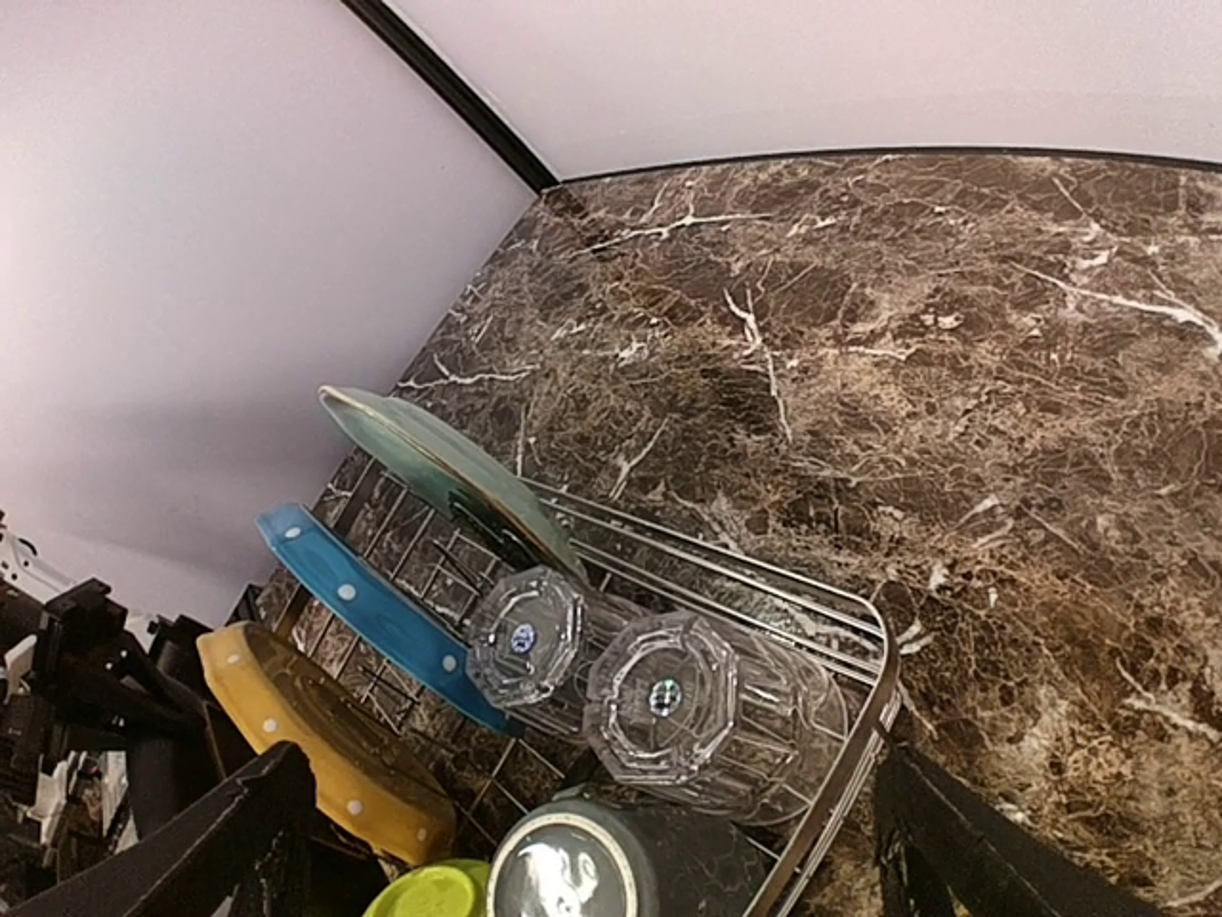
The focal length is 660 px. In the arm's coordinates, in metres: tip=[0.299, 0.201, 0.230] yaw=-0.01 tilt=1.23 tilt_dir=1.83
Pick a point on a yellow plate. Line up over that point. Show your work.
Yellow plate: at (277, 696)
Spot straight below the gripper: (826, 835)
Offset right in the picture ≈ -0.238 m
Offset up in the picture ≈ 0.072 m
Picture right, in the arm's axes = (cos(yaw), sin(yaw)) = (cos(-0.01), sin(-0.01)) = (1.000, -0.010)
Picture up, in the arm's axes = (-sin(yaw), cos(yaw)) = (0.010, 1.000)
Move = offset right * picture right + offset up * picture up = -0.238 * (1.000, -0.010) + 0.072 * (0.010, 1.000) = (-0.237, 0.074) m
Target = tip + move = (0.299, 0.201) + (-0.237, 0.074) = (0.062, 0.275) m
Length of the move = sqrt((-0.237)^2 + 0.074^2) = 0.248 m
Lined up before the move (within 0.02 m)? 0.248 >= 0.02, so no
